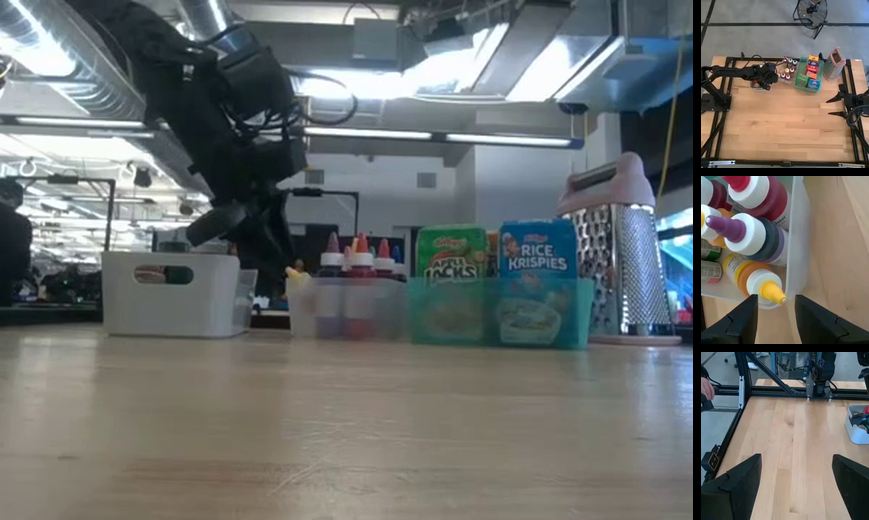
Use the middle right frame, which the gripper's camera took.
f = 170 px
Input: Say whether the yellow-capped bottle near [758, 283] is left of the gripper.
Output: yep
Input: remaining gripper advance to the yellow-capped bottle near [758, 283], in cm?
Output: 2.8 cm
